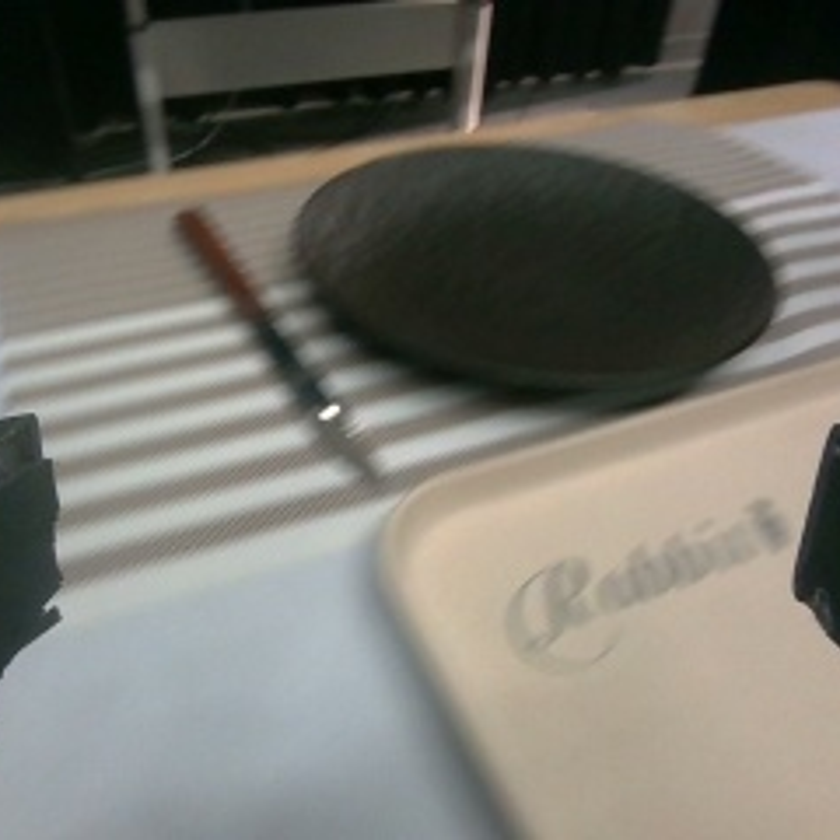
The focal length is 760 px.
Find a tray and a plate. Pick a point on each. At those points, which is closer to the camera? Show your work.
Tray: pixel (666, 715), depth ≈ 19.1 cm
Plate: pixel (519, 264), depth ≈ 35.0 cm
Compare the depths: 19.1 < 35.0
Closer to the camera: tray
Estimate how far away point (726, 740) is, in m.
0.187
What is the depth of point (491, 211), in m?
0.381
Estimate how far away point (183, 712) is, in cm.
19.3
